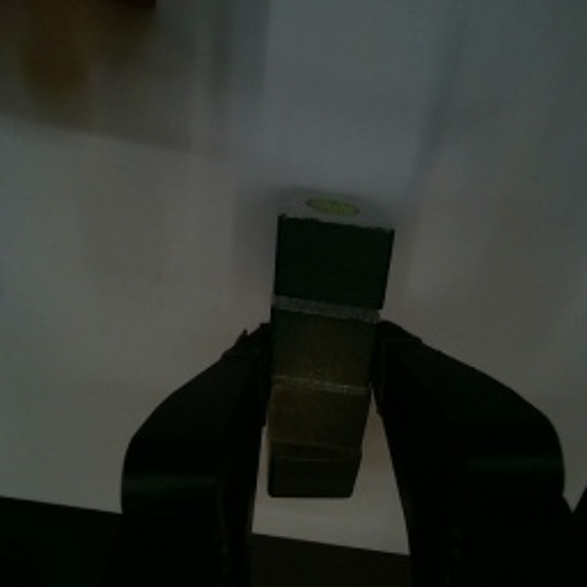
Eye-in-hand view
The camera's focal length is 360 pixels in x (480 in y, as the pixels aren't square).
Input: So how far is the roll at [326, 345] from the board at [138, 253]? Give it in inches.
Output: 3.7 inches
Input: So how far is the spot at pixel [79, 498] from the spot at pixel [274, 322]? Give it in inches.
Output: 6.8 inches
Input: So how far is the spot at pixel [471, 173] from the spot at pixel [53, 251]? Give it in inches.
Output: 7.2 inches
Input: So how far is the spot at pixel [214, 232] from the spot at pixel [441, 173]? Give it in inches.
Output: 3.8 inches
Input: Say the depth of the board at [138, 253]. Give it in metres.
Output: Roughly 0.160 metres from the viewpoint.
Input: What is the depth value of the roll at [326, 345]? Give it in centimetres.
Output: The roll at [326, 345] sits about 12.2 centimetres away.
